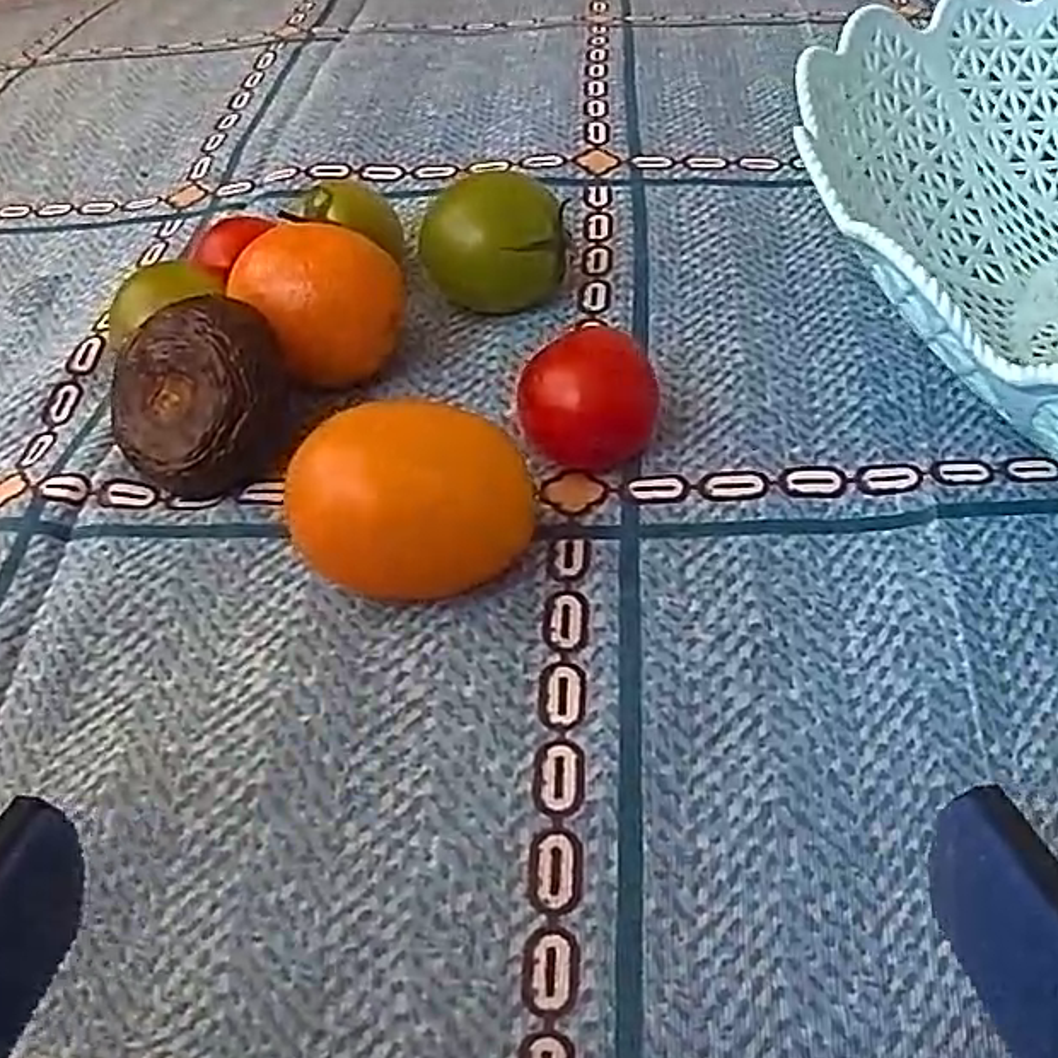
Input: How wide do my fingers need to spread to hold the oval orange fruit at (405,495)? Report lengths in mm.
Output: The oval orange fruit at (405,495): about 44 millimeters.
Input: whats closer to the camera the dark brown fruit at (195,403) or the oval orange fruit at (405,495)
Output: The oval orange fruit sits closer.
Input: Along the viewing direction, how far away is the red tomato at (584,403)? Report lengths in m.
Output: Close to 0.200 meters.
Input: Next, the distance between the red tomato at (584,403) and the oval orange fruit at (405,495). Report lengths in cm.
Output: approx 4.4 centimeters
